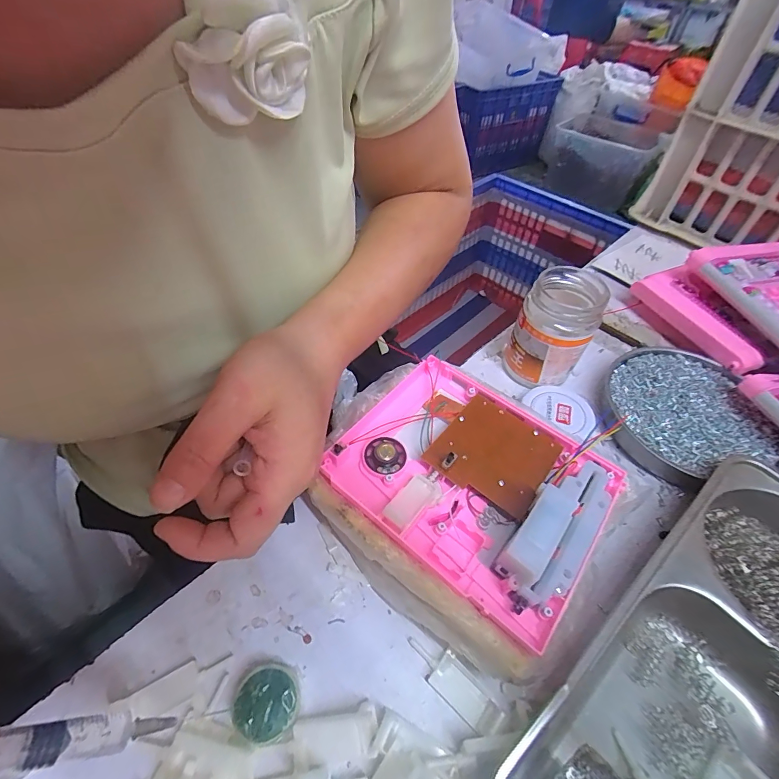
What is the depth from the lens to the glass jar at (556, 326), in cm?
34.0
